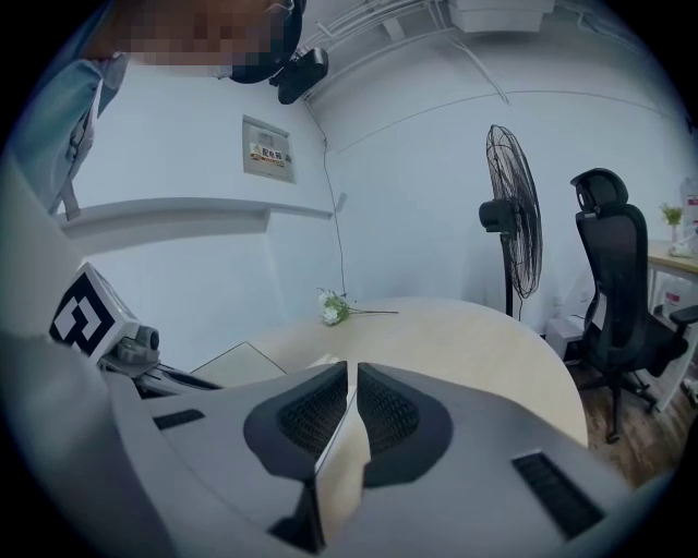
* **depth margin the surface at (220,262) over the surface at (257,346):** 28.2 cm
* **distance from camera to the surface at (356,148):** 144.4 cm
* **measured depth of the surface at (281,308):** 119.4 cm
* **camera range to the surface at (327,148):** 158.0 cm
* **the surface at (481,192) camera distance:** 103.2 cm
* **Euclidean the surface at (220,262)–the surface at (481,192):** 194.1 cm
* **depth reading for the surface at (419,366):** 30.0 cm
